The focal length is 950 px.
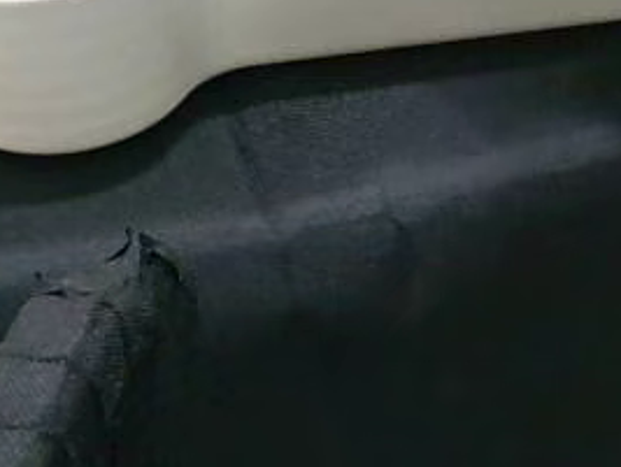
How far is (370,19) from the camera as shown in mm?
215

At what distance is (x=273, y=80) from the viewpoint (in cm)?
22.2

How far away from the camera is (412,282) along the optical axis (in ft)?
0.670

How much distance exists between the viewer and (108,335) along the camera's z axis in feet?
0.278

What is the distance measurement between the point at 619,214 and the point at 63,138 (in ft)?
0.396

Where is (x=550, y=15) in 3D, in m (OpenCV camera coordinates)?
(0.058, -0.053, 0.222)

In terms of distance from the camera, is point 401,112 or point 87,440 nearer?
point 87,440

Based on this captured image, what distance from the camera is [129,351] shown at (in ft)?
0.285

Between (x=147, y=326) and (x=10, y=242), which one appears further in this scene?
(x=10, y=242)

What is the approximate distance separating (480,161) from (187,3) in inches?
2.77

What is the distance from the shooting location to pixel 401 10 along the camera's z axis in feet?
0.703

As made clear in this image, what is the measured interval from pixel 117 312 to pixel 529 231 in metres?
0.133

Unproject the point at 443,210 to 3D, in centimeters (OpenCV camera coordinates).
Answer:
(2.8, -0.5, 19.8)

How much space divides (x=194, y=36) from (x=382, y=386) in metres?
0.088

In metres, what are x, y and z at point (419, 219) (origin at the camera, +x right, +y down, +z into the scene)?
(0.023, -0.003, 0.198)

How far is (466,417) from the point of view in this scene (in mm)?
228

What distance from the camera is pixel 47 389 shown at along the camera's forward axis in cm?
7.6

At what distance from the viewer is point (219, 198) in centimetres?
19.9

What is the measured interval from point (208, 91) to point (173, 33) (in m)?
0.024
